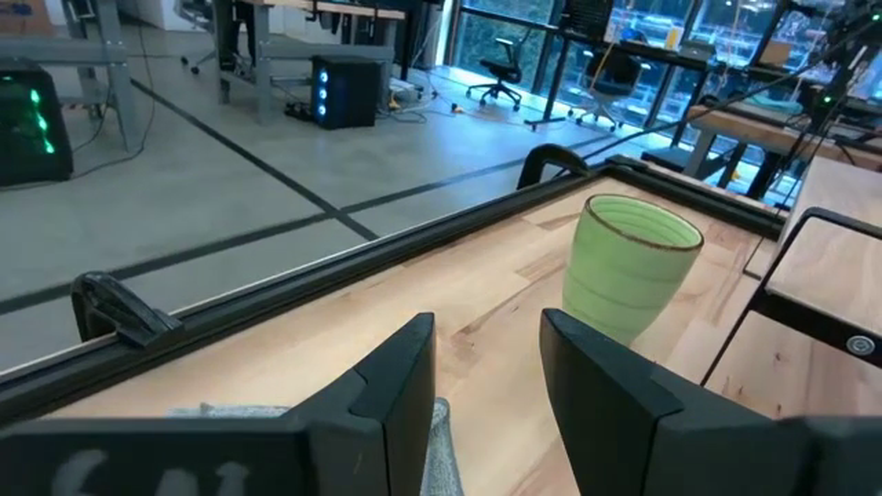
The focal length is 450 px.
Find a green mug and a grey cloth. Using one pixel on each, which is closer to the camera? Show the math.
Green mug: pixel (638, 243), depth ≈ 30.1 cm
Grey cloth: pixel (438, 473), depth ≈ 23.6 cm
Compare the depths: 23.6 < 30.1
Closer to the camera: grey cloth
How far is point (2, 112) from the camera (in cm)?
188.5
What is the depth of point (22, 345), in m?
1.290
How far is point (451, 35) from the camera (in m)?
5.267
